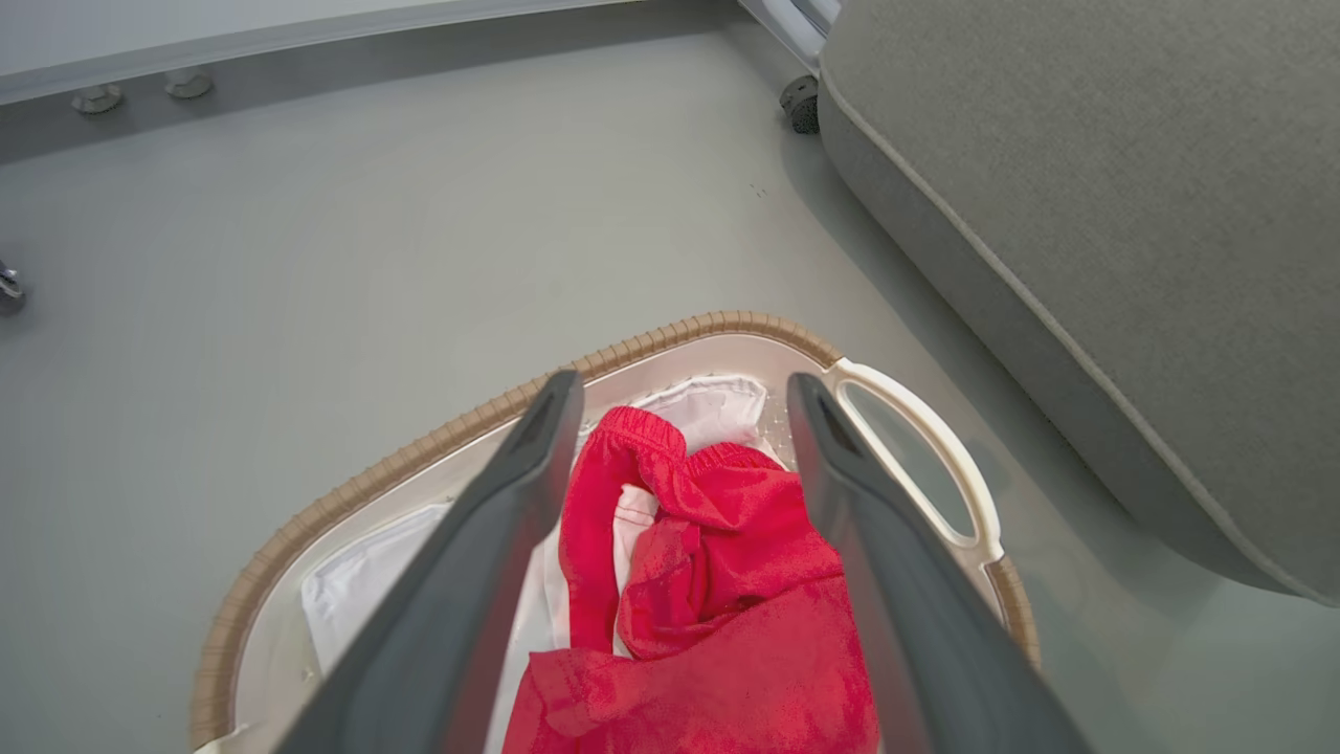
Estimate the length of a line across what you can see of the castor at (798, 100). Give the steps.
Physical size ≈ 6.1 cm
Edge pixels: (798, 78), (799, 133)
Apparent size = sqrt((799 - 798)^2 + (133 - 78)^2) = 55 px
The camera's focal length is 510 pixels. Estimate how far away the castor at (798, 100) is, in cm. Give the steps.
Depth = focal length * physical size / apparent size = 510 * 6.1 / 55 = 56.6 cm
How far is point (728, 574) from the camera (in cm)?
24.0
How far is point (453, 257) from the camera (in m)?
0.423
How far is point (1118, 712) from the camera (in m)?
0.357
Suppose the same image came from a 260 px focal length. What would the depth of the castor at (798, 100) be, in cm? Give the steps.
Depth = focal length * physical size / apparent size = 260 * 6.1 / 55 = 28.8 cm
